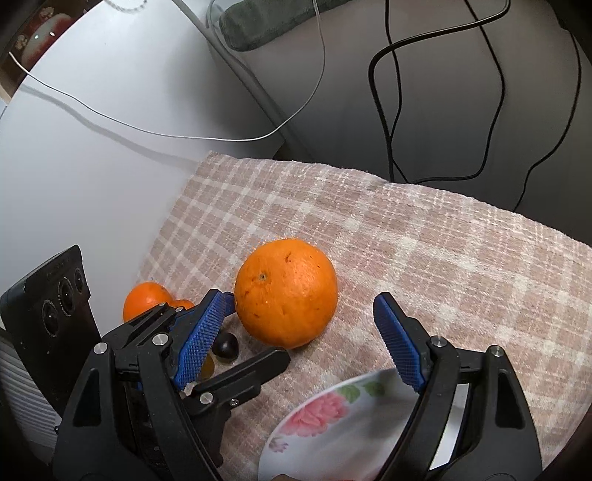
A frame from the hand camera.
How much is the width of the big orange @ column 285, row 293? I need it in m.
0.066

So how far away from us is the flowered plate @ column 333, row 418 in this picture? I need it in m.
0.101

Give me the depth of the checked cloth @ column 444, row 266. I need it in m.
0.133

